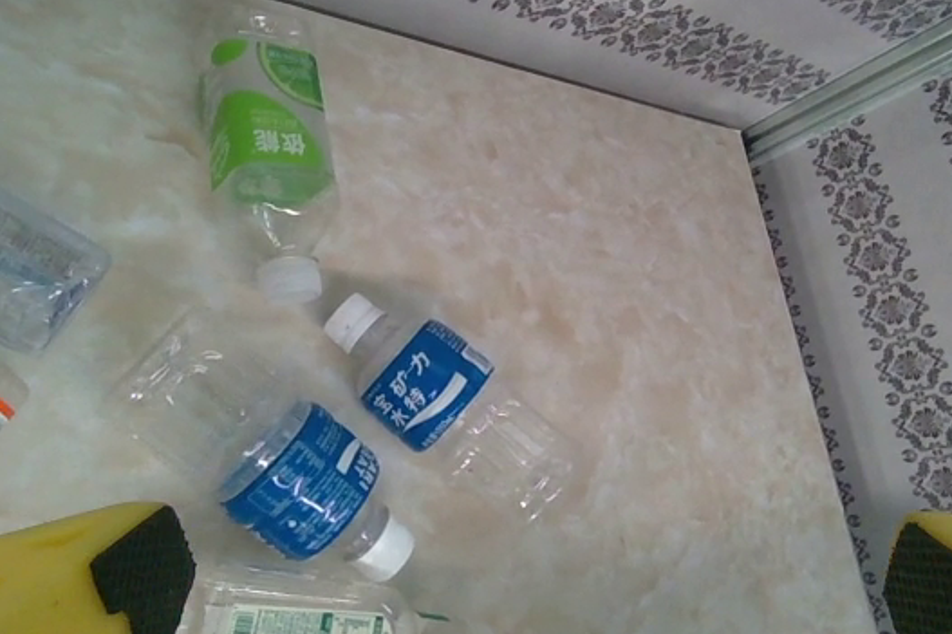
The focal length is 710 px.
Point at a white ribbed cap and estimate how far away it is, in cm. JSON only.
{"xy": [354, 315], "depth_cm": 39.6}
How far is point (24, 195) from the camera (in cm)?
33.5
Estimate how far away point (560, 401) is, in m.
0.510
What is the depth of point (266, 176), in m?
0.362
